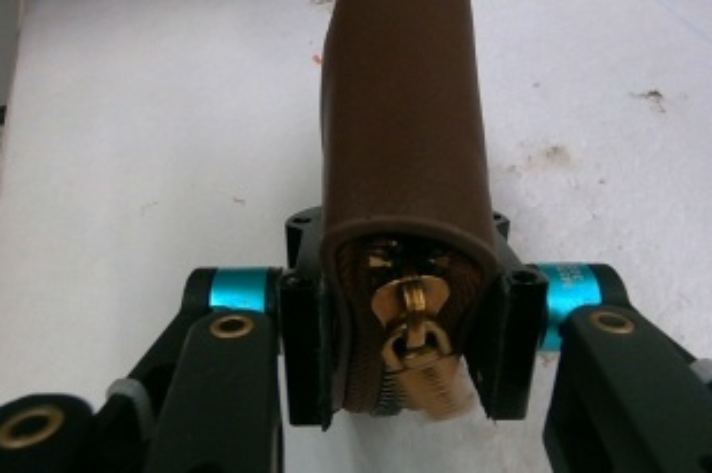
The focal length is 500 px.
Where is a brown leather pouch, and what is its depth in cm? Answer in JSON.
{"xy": [405, 189], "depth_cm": 8.6}
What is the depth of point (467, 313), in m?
0.093
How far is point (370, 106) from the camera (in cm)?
9.5
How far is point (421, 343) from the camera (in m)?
0.090
